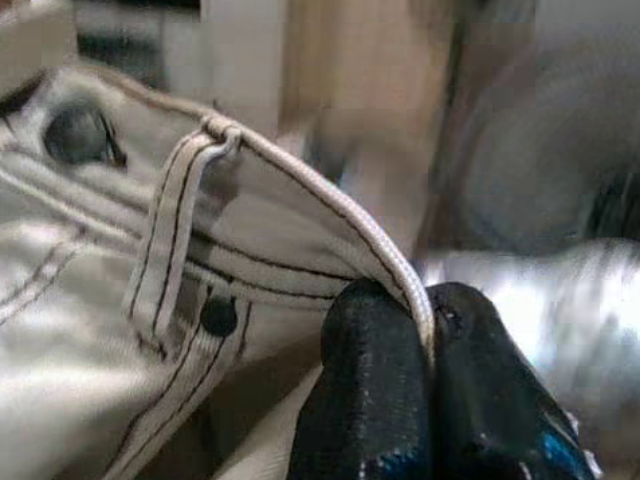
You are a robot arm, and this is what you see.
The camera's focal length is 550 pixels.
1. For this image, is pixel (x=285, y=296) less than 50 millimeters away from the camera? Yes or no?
no
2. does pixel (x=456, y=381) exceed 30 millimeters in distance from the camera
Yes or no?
yes
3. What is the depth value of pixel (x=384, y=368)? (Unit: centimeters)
6.6 centimeters
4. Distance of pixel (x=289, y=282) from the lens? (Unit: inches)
3.9 inches
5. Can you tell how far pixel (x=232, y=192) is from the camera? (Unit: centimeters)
10.4 centimeters
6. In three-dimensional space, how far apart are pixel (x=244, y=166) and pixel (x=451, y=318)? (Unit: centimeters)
4.7 centimeters
